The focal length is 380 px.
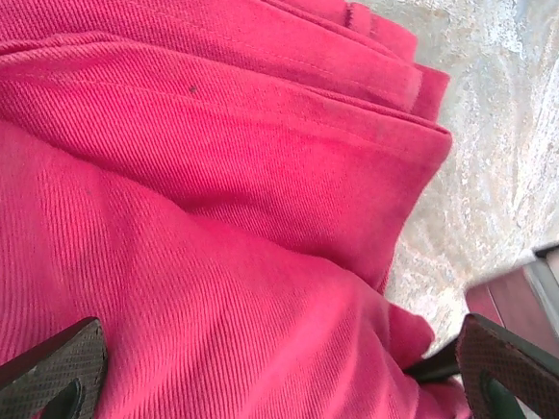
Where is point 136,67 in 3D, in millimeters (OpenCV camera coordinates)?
(-50, -49, 129)

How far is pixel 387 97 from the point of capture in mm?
193

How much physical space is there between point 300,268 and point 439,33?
0.510ft

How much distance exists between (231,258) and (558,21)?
0.269m

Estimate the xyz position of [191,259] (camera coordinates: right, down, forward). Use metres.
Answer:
(-0.027, 0.015, 0.116)

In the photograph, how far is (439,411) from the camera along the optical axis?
0.172 m

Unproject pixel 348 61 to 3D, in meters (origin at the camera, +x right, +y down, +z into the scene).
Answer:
(0.032, -0.070, 0.176)

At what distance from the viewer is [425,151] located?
0.211 m

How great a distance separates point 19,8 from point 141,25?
0.118 feet

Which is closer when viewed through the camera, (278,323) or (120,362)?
(120,362)

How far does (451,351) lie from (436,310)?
123mm

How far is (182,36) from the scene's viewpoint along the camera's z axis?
139 millimetres

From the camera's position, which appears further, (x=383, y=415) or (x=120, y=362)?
(x=383, y=415)

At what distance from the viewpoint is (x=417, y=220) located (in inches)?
9.75

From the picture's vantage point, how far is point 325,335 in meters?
0.144

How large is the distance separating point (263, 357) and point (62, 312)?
0.190ft

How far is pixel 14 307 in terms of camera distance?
0.088m

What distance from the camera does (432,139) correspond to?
0.210 meters

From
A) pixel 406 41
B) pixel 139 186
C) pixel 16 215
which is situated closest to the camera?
pixel 16 215

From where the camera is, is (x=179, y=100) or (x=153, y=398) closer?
(x=153, y=398)

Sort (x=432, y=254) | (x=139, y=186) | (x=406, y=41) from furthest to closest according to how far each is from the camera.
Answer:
(x=432, y=254), (x=406, y=41), (x=139, y=186)

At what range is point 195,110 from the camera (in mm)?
142

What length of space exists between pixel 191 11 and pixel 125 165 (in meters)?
0.063
